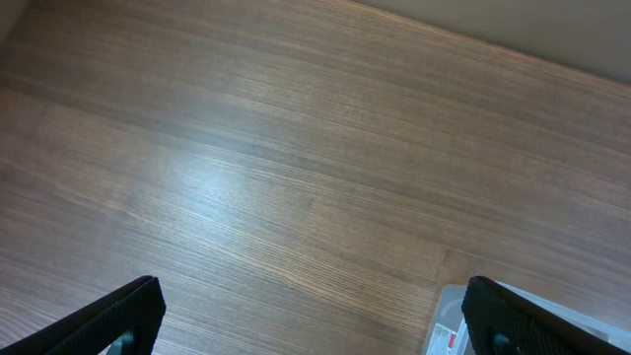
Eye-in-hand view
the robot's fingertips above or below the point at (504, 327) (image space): Above
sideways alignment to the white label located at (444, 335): Right: 139 mm
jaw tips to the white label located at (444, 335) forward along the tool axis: 163 mm
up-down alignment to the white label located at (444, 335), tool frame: Down: 231 mm
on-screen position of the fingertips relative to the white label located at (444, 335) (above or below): Above
